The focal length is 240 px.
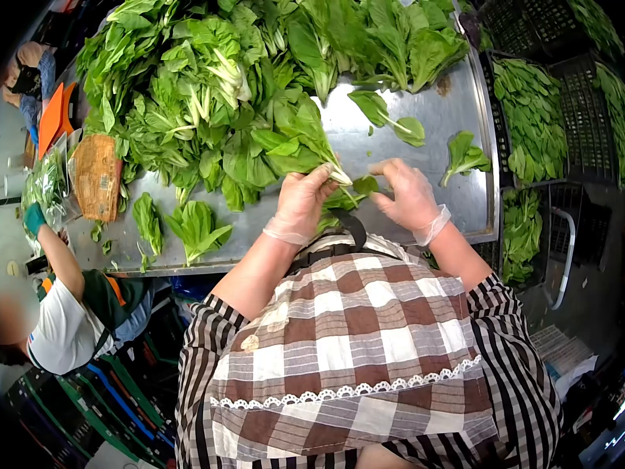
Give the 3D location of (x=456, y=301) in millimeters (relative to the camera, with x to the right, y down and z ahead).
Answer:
(144, 67, 203)

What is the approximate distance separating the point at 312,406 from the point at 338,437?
0.109ft

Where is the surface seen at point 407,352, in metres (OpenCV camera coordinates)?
(0.081, 0.103, 0.178)

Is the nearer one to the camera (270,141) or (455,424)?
(455,424)

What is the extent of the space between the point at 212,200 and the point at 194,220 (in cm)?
6.3

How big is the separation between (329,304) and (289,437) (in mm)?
134

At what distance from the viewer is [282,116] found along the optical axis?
0.322 m

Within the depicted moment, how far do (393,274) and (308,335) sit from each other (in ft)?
0.375

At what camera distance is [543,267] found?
2.016ft

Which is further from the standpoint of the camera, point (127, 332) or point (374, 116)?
point (127, 332)

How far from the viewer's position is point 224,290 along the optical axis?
1.036 feet

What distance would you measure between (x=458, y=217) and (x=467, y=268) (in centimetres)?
21.0

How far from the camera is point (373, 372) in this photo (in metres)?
0.170

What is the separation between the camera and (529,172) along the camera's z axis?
487mm

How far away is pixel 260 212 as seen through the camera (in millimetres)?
535

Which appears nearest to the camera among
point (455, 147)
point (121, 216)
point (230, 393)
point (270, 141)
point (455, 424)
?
point (455, 424)

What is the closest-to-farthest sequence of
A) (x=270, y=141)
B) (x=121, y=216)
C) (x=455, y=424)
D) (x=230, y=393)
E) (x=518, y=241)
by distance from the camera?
(x=455, y=424), (x=230, y=393), (x=270, y=141), (x=121, y=216), (x=518, y=241)

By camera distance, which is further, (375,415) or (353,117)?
(353,117)

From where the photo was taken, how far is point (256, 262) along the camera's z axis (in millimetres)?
326

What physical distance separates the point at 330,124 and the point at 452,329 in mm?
440

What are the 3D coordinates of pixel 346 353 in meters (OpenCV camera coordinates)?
(0.028, 0.101, 0.184)

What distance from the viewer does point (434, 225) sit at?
329 mm

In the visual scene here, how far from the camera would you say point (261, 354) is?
192mm
